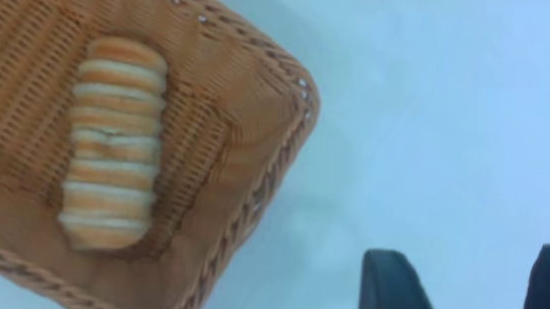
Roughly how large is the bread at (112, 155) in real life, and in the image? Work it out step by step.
Actual span ≈ 14.0 cm
Edge pixels: (103, 248), (124, 39)
Apparent span = √((124 − 103)² + (248 − 39)²) = 210 px
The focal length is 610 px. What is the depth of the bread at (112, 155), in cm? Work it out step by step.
Distance = focal length × actual span ÷ apparent span = 610 × 14.0 ÷ 210 = 40.7 cm
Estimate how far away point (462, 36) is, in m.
0.498
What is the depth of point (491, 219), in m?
0.485
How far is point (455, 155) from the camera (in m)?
0.487
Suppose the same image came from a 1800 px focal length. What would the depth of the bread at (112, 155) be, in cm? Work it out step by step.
Distance = focal length × actual span ÷ apparent span = 1800 × 14.0 ÷ 210 = 120.0 cm
